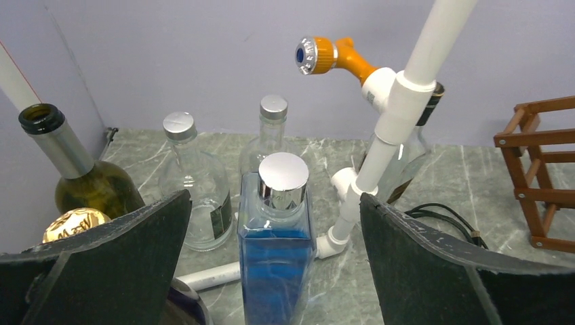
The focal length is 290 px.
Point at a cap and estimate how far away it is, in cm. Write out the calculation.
Position in the image: (284, 172)
Opposite edges: (283, 152), (283, 209)
Span in the image = 209 - 152 = 57 px
Physical span ≈ 3.9 cm
Distance = focal length * physical span / span in the image = 290 * 3.9 / 57 = 19.8 cm
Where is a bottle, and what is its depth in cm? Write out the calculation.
Position in the image: (276, 236)
Opposite edges: (238, 241), (314, 236)
Span in the image = sqrt((314 - 238)^2 + (241 - 236)^2) = 76 px
Physical span ≈ 5.9 cm
Distance = focal length * physical span / span in the image = 290 * 5.9 / 76 = 22.5 cm
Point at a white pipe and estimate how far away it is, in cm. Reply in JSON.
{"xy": [15, 86], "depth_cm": 31.9}
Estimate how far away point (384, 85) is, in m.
0.268
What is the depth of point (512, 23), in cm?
47.9
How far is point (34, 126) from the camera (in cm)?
22.1
